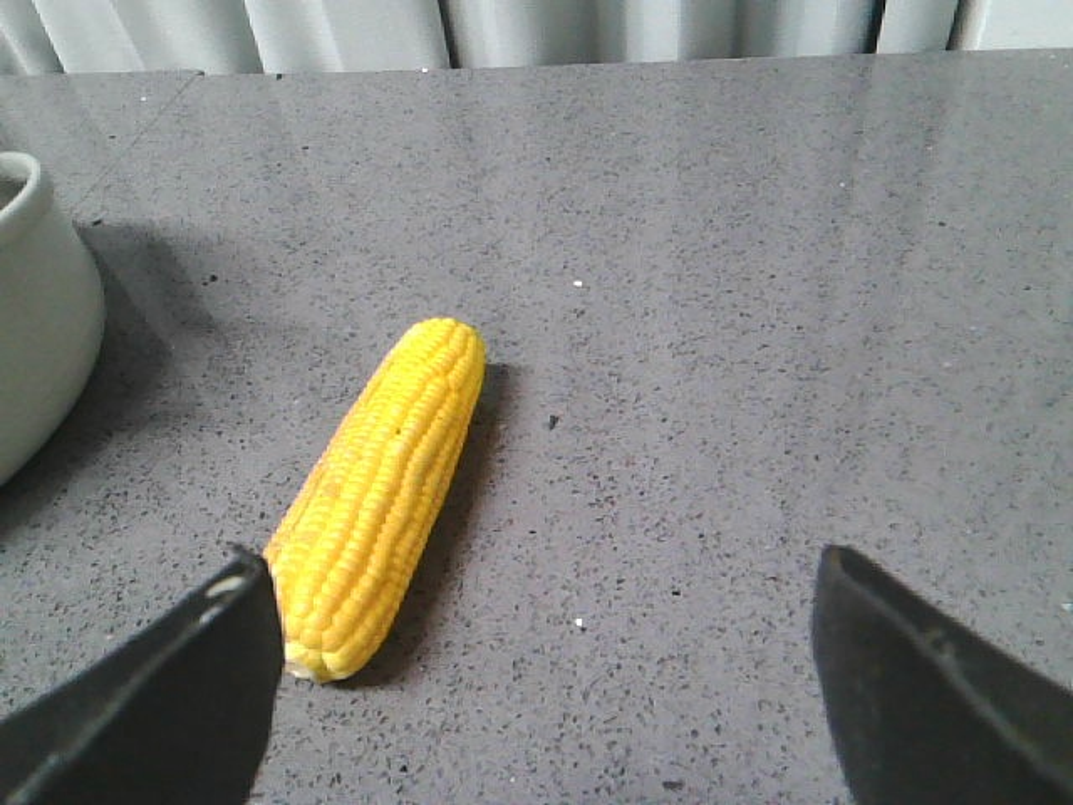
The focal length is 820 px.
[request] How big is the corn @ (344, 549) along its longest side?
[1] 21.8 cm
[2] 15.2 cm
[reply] 2
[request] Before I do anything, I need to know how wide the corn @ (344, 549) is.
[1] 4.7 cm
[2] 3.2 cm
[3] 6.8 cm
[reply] 1
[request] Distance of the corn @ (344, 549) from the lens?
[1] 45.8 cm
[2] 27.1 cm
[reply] 2
